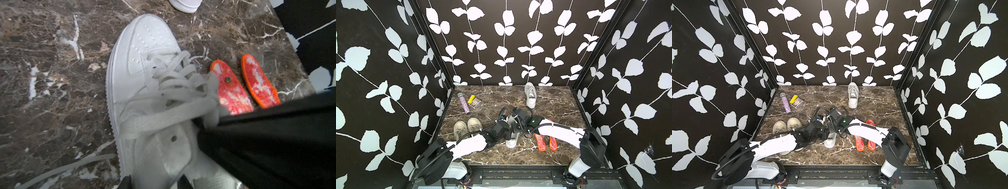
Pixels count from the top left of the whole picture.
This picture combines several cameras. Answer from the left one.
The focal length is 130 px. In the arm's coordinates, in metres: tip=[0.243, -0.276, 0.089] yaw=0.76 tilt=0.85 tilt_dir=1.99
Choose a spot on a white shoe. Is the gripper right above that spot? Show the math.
White shoe: pixel (141, 58)
Spot straight below the gripper: (152, 180)
Error right in the picture ≈ -0.007 m
Error up in the picture ≈ 0.113 m
Picture right, in the arm's axes = (cos(yaw), sin(yaw)) = (cos(0.76), sin(0.76)) = (0.725, 0.689)
Picture up, in the arm's axes = (-sin(yaw), cos(yaw)) = (-0.689, 0.725)
Move = error right · picture right + error up · picture up = -0.007 · (0.725, 0.689) + 0.113 · (-0.689, 0.725) = (-0.083, 0.077) m
Goal = tip + move = (0.243, -0.276) + (-0.083, 0.077) = (0.160, -0.199) m
Distance to move = √((-0.083)² + 0.077²) = 0.113 m
Lined up (within 0.02 m)? 0.113 ≥ 0.02, so no
